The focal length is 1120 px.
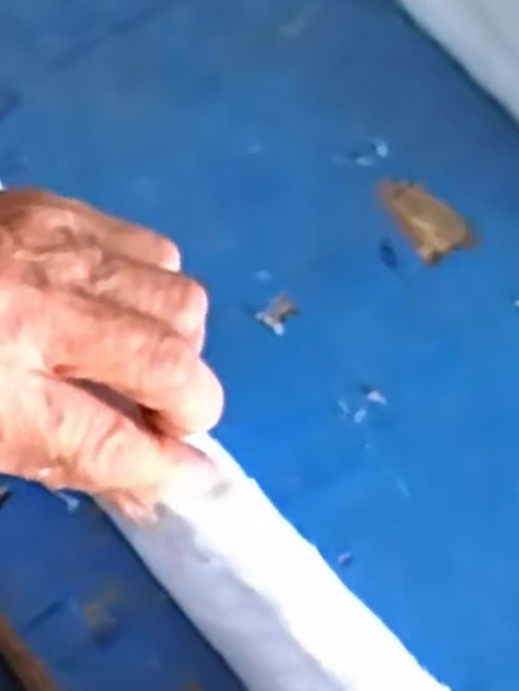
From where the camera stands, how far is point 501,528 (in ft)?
1.032

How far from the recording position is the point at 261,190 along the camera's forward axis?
35.2 centimetres

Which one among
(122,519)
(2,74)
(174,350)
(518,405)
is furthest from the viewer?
(2,74)

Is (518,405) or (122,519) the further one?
(518,405)

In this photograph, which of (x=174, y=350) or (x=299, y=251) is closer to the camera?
(x=174, y=350)

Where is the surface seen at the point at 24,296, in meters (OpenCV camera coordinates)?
(-0.053, -0.011, 0.248)

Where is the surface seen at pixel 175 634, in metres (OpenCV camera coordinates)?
(-0.022, 0.077, 0.295)

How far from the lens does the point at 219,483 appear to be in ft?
0.956

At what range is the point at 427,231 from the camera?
13.80 inches

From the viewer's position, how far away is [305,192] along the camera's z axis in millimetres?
353

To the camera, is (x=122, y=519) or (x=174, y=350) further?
(x=122, y=519)

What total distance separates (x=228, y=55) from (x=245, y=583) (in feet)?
0.591

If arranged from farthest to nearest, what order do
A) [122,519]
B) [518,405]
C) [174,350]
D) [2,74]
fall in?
[2,74], [518,405], [122,519], [174,350]

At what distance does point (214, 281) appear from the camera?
337 millimetres

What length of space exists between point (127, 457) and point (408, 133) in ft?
0.516

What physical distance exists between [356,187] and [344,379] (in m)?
0.065

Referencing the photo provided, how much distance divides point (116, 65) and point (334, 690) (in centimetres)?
21.0

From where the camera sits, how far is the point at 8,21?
0.367 meters

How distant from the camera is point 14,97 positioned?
0.359 metres

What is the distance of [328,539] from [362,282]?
8.0cm

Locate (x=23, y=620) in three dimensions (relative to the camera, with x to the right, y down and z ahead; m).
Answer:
(-0.064, 0.074, 0.295)

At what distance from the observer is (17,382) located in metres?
0.246

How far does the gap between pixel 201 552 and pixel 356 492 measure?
0.053 m
